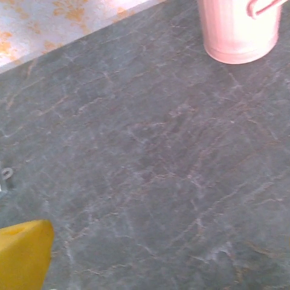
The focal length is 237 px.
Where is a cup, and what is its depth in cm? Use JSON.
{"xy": [239, 31], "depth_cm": 24.9}
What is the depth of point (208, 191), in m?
0.23
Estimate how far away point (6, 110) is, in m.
0.36
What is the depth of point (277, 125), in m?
0.24
